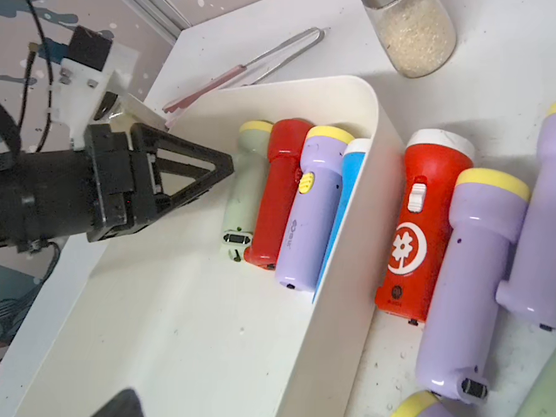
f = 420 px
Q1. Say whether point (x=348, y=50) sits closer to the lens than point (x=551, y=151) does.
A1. No.

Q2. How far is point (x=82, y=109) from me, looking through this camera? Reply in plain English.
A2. In this image, the depth of point (x=82, y=109) is roughly 337 mm.

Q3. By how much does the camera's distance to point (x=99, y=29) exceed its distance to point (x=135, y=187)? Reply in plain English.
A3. Subtracting the depth of point (x=135, y=187) from that of point (x=99, y=29) gives 445 mm.

